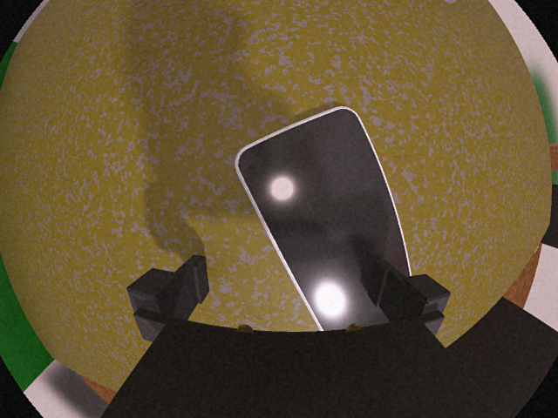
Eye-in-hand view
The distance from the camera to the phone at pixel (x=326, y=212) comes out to 0.10m.
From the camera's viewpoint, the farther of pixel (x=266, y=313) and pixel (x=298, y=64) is pixel (x=266, y=313).
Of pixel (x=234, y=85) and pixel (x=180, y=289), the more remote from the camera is pixel (x=234, y=85).
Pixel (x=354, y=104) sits 0.10m from the camera.
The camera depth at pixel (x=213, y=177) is 0.10m.
